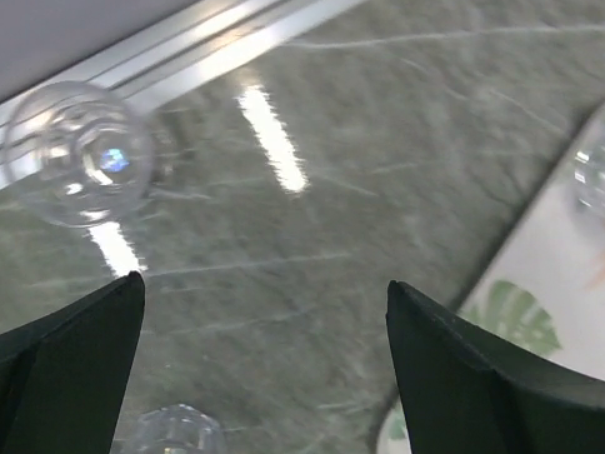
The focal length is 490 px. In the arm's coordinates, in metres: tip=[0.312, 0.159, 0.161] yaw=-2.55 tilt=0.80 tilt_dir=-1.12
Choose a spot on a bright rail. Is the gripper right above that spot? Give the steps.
Bright rail: pixel (210, 35)
Where the gripper would land: (239, 238)
Error right in the image: about -0.018 m
Error up in the image: about 0.122 m
Image right, in the arm's axes = (cos(yaw), sin(yaw)) = (cos(-2.55), sin(-2.55)) = (-0.830, -0.558)
Image up, in the arm's axes = (-sin(yaw), cos(yaw)) = (0.558, -0.830)
Move = error right * image right + error up * image up = -0.018 * (-0.830, -0.558) + 0.122 * (0.558, -0.830) = (0.083, -0.091) m
Target = tip + move = (0.312, 0.159) + (0.083, -0.091) = (0.395, 0.068) m
Length of the move = sqrt(0.083^2 + (-0.091)^2) = 0.123 m
Lined up (within 0.02 m)? 0.123 >= 0.02, so no
